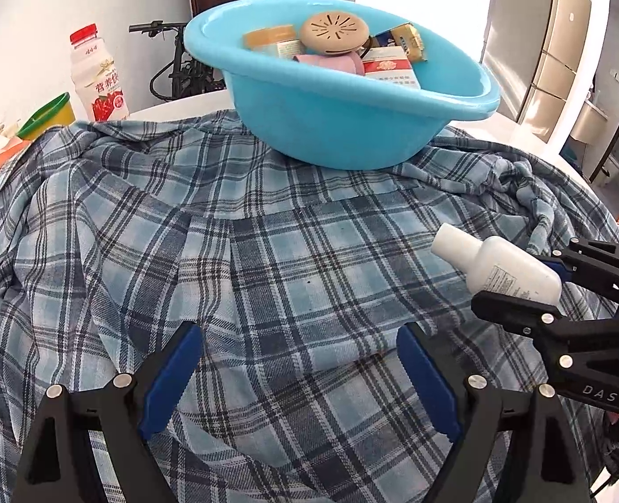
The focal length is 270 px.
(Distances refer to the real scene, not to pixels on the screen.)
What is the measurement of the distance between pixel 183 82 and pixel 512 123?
136.4 centimetres

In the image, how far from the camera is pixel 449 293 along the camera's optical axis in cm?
17.6

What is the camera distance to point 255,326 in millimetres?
165

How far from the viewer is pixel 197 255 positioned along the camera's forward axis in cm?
17.6

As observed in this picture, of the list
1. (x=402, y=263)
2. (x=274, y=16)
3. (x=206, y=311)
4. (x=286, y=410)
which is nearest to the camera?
(x=286, y=410)

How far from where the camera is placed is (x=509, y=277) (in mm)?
120

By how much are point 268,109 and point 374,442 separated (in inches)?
9.31

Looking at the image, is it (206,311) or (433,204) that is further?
(433,204)

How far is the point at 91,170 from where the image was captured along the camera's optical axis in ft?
0.54

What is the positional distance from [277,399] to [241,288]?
7.8cm

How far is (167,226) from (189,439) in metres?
0.15

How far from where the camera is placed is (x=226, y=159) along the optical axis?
262 mm

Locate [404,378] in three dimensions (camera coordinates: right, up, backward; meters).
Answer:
(0.059, -0.078, -0.148)

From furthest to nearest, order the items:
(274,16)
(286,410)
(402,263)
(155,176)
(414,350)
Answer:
(274,16), (155,176), (402,263), (286,410), (414,350)

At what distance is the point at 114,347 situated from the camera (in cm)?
11.8

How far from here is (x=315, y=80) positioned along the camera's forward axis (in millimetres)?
124

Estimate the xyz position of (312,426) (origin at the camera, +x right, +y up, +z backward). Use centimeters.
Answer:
(0.2, -9.8, -13.0)

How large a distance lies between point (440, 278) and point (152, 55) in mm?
2122

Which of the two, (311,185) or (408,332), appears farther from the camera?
(311,185)

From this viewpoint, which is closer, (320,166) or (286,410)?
(286,410)

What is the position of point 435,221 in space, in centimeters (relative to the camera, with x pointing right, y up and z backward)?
(11.3, 2.6, -22.3)

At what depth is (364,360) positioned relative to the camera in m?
0.15

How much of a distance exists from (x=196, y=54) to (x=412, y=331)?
0.21 meters
